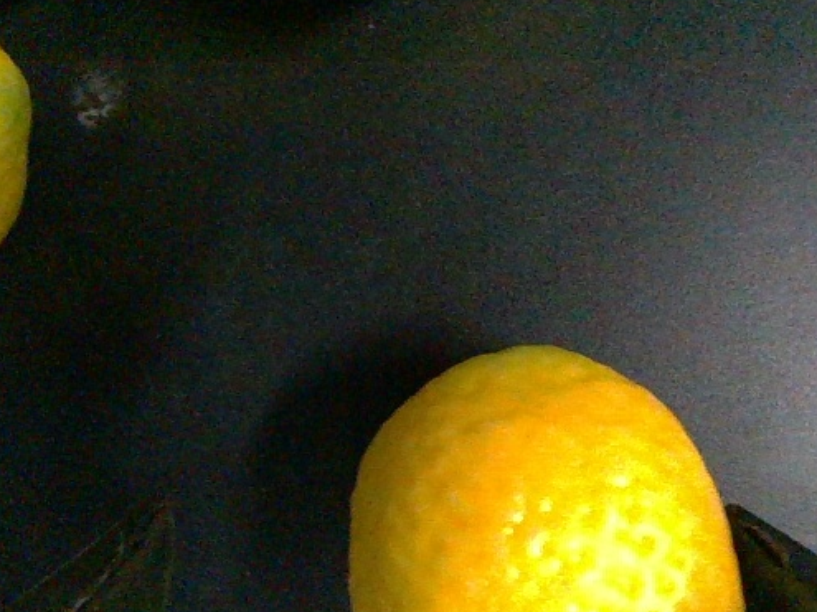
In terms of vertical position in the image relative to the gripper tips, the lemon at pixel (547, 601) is further down.
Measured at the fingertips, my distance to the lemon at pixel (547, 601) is 2.9 centimeters.
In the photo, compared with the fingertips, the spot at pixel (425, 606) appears lower.
